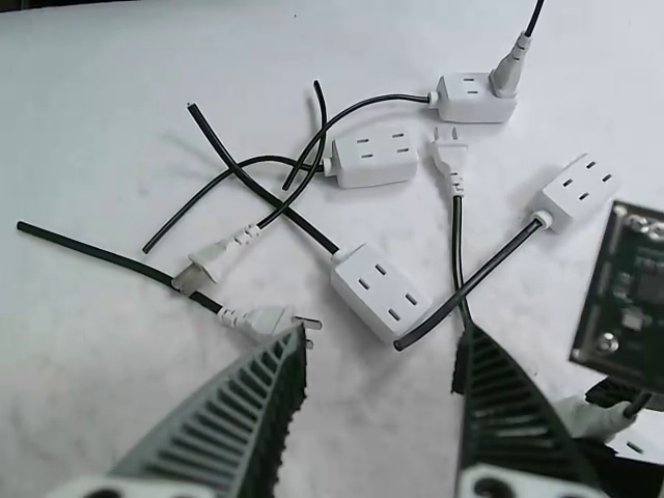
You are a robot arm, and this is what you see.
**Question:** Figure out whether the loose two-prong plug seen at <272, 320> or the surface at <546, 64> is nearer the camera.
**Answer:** Pretty sure it's the loose two-prong plug seen at <272, 320>.

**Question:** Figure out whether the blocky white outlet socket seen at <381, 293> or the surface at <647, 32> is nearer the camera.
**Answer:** Pretty sure it's the blocky white outlet socket seen at <381, 293>.

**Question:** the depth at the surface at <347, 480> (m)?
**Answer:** Looks like 0.194 m.

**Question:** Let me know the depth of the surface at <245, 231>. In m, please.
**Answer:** 0.232 m or so.

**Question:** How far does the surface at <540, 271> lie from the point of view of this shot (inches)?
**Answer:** It's about 9.1 in away.

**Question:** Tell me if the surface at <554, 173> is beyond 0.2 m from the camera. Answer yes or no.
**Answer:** Yes.

